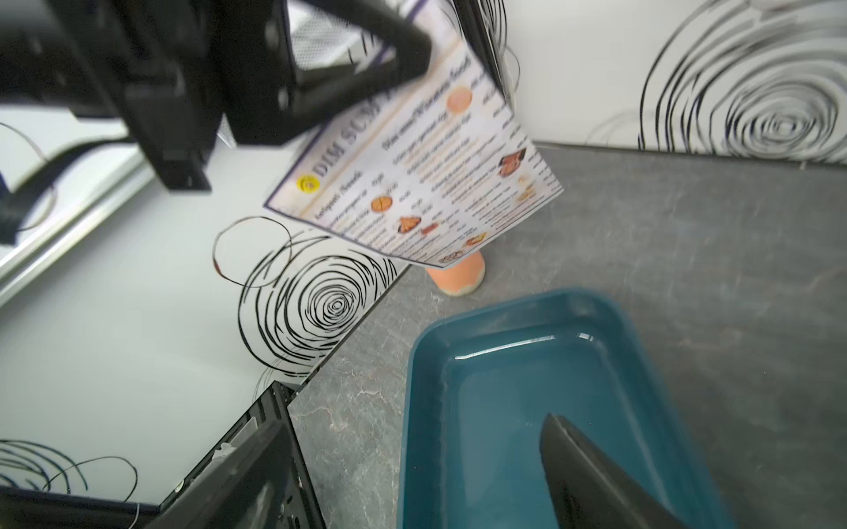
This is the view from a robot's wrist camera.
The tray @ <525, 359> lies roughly 0.324 m from the fingertips.
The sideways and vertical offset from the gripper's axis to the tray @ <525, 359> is 0.139 m right and 0.185 m down.
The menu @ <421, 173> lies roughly 0.145 m from the fingertips.
